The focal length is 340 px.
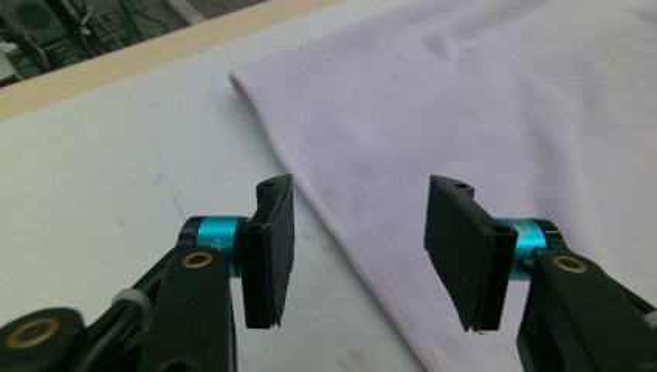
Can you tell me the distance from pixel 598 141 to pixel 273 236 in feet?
0.77

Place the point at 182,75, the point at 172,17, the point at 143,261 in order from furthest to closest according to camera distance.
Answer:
the point at 172,17 → the point at 182,75 → the point at 143,261

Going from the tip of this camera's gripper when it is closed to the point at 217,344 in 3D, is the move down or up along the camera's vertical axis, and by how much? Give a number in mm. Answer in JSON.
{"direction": "down", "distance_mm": 17}

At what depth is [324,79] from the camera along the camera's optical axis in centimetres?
25.6

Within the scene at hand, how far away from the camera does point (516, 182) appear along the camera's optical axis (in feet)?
0.65

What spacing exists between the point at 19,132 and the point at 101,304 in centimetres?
15.9

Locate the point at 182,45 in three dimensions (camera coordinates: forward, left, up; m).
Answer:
(0.301, 0.132, 0.126)

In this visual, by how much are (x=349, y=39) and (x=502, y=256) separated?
0.26 meters

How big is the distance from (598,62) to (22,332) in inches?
13.77

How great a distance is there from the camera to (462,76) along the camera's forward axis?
25.3 cm

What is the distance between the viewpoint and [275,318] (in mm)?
78

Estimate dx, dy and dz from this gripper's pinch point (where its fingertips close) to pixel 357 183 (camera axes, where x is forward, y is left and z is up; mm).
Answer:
(88, -7, 9)

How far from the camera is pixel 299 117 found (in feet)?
0.77

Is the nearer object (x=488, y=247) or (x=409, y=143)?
(x=488, y=247)

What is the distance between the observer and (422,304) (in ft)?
0.53

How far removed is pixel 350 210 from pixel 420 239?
0.135 ft

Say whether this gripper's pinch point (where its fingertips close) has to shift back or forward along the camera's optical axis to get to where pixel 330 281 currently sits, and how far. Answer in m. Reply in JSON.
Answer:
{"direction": "forward", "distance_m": 0.055}

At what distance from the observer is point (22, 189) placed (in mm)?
207

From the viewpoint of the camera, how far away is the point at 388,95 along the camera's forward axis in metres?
0.24

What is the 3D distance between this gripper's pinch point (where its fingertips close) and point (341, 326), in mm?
72

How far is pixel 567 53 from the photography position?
10.45 inches

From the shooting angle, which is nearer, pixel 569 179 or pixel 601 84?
pixel 569 179

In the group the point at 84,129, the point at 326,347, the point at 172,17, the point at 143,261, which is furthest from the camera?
the point at 172,17

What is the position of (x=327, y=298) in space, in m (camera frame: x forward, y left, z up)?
(0.164, 0.001, -0.055)

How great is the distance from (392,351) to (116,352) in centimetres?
12.1

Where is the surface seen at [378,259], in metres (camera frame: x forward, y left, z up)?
(0.174, -0.026, -0.038)

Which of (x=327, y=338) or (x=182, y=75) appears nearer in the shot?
(x=327, y=338)
